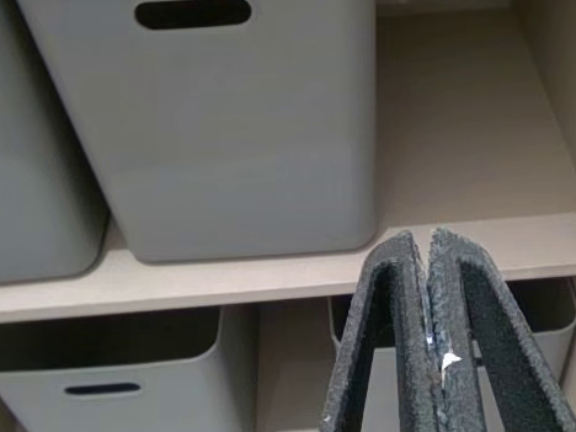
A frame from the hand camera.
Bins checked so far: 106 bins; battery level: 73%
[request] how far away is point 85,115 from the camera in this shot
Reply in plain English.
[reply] 62.4 centimetres from the camera.
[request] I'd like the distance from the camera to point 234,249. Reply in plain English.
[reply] It's 73.0 centimetres away.
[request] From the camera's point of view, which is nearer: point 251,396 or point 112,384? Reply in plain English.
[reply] Point 112,384 is closer to the camera.
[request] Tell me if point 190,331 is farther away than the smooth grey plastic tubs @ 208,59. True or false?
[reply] true
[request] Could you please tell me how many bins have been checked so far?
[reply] So far, 106 bins have been checked.
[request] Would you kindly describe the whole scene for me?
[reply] The view shows a pale shelving unit with smooth grey plastic bins on an upper shelf and more bins on the level below. The right side of the upper shelf is empty. A dark, rough-textured gripper reaches in from the bottom right.
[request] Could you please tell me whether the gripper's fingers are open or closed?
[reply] Closed, or nearly so
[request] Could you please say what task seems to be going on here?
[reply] The gripper seems to be positioned at a shelf of storage bins, perhaps to handle a bin or something stored there, though the exact task isn't clear.
